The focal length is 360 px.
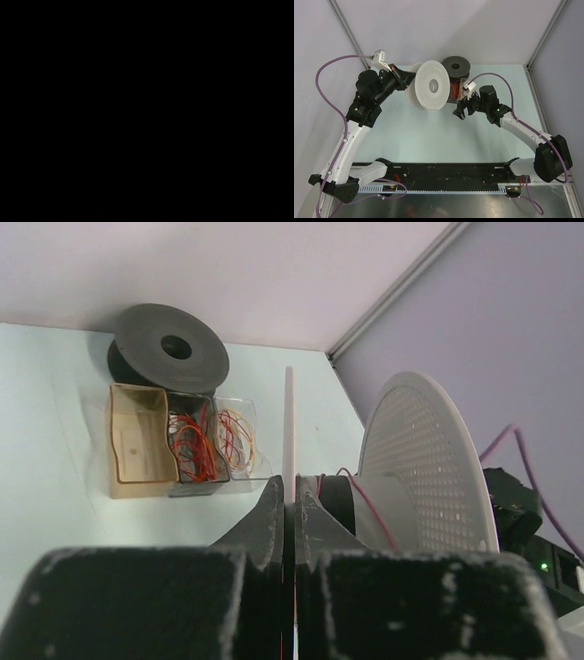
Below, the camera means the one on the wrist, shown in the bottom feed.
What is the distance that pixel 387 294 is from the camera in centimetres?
91.0

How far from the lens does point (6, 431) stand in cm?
46.7

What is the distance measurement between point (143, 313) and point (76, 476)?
0.301 meters

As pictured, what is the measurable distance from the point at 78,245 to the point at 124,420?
0.253 meters

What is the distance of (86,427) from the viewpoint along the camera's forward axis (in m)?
0.530

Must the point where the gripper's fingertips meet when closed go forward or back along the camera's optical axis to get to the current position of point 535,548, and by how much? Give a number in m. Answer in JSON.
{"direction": "forward", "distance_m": 0.229}

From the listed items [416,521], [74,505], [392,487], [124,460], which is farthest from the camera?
[124,460]

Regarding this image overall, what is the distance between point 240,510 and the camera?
61.0 cm

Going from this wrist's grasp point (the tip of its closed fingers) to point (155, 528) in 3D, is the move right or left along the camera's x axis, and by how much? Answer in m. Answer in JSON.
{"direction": "left", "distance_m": 0.201}

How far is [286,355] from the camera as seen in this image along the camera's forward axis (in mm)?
909

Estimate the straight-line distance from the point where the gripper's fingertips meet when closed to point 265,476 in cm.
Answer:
53.2

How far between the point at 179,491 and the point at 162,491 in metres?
0.025

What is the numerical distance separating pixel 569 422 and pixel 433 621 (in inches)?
32.67

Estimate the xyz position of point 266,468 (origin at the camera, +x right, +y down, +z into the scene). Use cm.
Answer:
(-5.4, 4.9, 68.9)

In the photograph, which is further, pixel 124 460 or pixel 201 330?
pixel 201 330

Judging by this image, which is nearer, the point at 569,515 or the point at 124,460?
the point at 124,460

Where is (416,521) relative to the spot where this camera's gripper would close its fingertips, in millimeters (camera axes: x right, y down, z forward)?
(60, 20, 20)

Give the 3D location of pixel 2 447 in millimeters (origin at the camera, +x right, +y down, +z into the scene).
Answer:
(-377, 4, 455)

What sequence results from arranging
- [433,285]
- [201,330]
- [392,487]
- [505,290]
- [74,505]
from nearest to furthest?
[392,487], [74,505], [201,330], [505,290], [433,285]

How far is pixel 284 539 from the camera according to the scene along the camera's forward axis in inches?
3.48

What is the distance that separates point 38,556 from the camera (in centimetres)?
42.2

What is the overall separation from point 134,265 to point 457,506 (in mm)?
605

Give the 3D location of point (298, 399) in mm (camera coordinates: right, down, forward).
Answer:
(9, -105, 849)

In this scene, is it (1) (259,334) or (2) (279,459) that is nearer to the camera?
(2) (279,459)

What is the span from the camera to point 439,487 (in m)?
0.145

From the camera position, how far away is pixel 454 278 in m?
0.806

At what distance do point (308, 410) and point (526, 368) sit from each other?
46.5 centimetres
